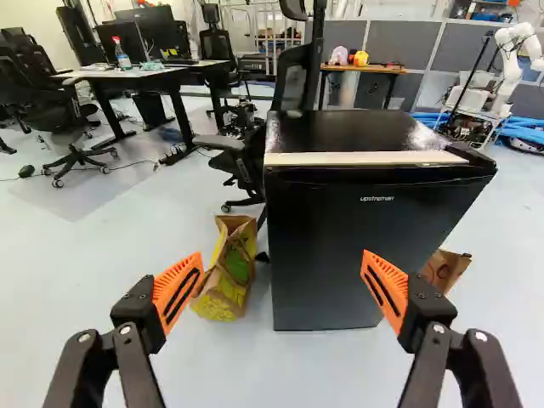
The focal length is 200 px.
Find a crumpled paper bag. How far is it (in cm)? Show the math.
Location: (230, 275)
Endpoints: (214, 319), (241, 215)
Apparent size = √((241 − 214)² + (319 − 215)²) = 107 px
Real size ≈ 48.3 cm
Distance = focal length × real size / apparent size = 200 × 48.3 / 107 = 90.3 cm
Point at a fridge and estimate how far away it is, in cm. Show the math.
Location: (336, 234)
Endpoints: (268, 222), (463, 214)
Apparent size = √((463 − 268)² + (222 − 214)²) = 195 px
Real size ≈ 44.9 cm
Distance = focal length × real size / apparent size = 200 × 44.9 / 195 = 46.1 cm
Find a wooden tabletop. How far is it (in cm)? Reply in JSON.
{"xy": [383, 70], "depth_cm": 224.1}
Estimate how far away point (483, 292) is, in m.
1.011
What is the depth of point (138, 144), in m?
2.543
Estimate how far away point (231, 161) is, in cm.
110.0
